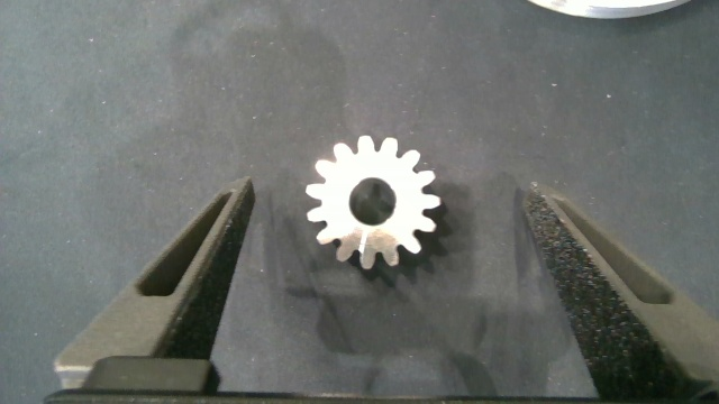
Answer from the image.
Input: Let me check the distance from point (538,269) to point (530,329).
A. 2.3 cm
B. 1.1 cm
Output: A
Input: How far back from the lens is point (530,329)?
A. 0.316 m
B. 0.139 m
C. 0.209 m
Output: B
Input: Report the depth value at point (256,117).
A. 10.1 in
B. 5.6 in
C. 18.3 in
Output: B
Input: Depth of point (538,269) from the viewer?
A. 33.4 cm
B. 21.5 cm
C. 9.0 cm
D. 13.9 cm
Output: D
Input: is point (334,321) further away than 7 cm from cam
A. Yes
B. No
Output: A
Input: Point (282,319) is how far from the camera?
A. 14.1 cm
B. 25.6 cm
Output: A
